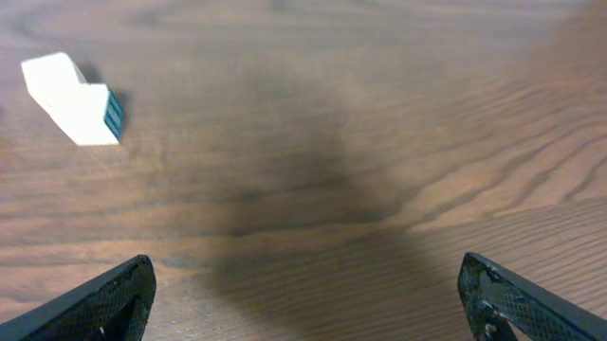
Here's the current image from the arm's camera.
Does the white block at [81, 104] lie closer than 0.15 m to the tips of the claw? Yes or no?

no

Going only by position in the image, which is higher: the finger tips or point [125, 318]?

the finger tips

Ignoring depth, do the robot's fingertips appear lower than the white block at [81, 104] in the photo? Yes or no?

yes

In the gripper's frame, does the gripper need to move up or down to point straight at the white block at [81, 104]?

up

